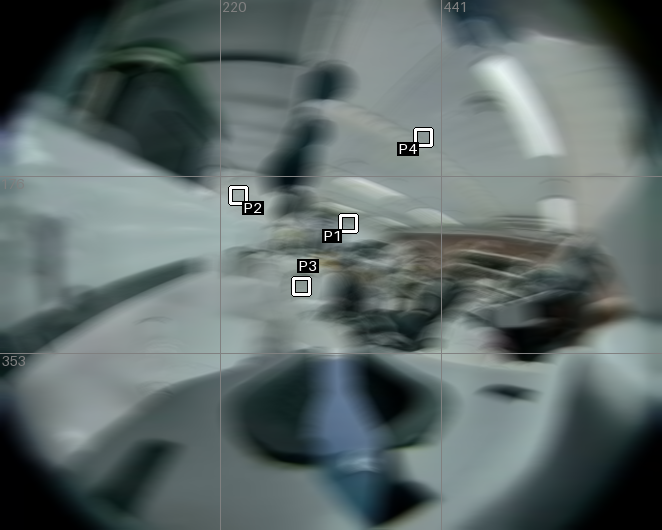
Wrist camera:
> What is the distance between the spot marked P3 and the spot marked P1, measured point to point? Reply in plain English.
It comes to 2.75 meters.
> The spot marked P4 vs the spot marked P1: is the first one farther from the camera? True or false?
false
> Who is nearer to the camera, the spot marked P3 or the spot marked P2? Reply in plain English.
Should be the spot marked P2.
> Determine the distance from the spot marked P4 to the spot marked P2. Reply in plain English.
2.54 meters
